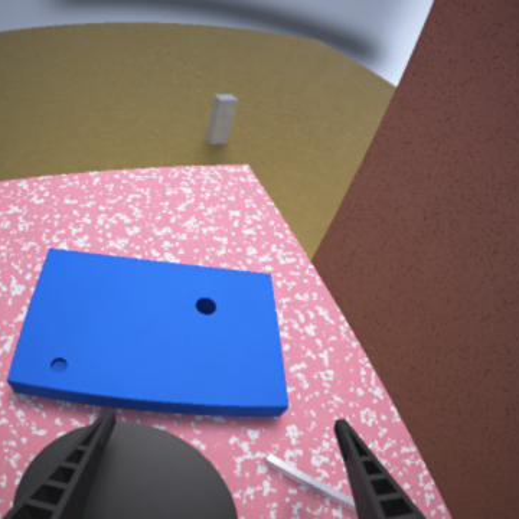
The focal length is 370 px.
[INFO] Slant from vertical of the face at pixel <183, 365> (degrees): 90 deg
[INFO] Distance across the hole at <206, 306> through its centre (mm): 10 millimeters
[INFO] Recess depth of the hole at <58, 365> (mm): 3 millimeters
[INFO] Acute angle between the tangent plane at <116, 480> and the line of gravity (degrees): 90 deg
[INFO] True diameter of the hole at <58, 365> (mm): 7 millimeters
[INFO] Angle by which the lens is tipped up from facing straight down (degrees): 46 deg
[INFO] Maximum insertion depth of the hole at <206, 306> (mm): 11 millimeters
